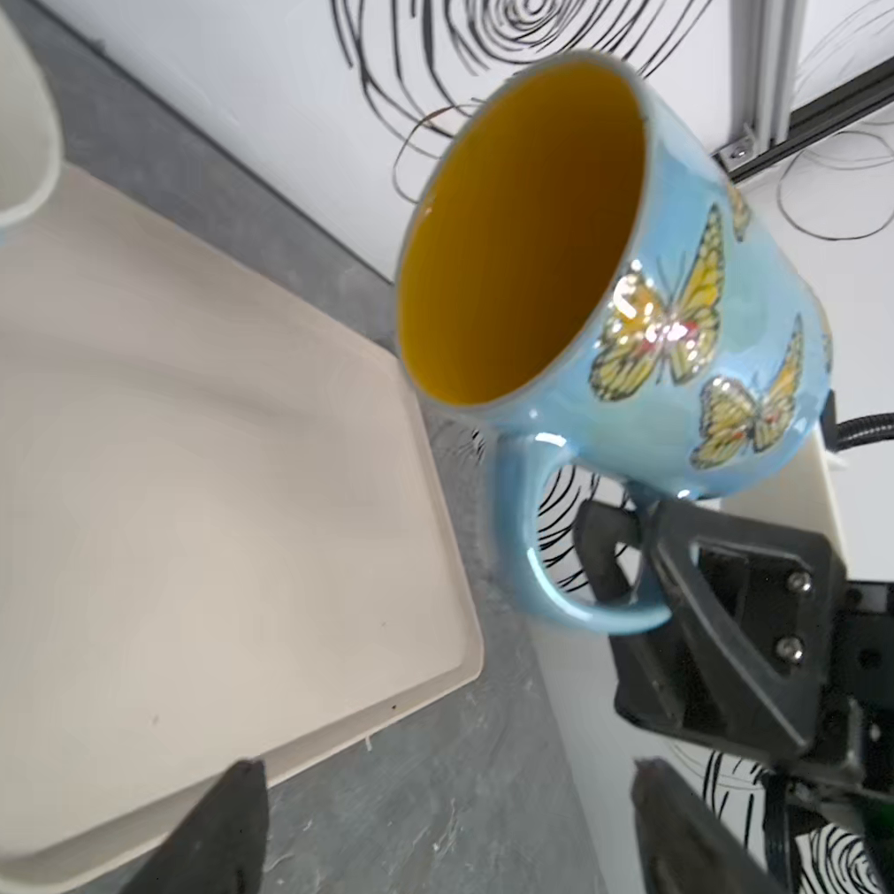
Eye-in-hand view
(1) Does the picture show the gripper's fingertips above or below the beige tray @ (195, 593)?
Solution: The gripper's fingertips appear below the beige tray @ (195, 593) in the picture.
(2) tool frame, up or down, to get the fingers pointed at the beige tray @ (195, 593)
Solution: You'd move down.
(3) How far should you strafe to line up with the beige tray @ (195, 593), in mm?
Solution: From here, 112 mm to the left.
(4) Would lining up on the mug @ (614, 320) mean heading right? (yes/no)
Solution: yes
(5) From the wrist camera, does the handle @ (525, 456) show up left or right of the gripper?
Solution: That's right.
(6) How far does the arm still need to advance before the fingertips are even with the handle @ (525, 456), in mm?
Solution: Approx. 62 mm.
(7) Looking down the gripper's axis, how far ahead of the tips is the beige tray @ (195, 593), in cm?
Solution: Around 15.0 cm forward.
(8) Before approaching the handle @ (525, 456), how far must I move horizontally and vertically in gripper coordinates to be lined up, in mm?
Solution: Move the gripper 19 mm to the right and 23 mm up.
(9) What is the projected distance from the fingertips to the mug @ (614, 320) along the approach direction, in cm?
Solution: The mug @ (614, 320): 5.6 cm.
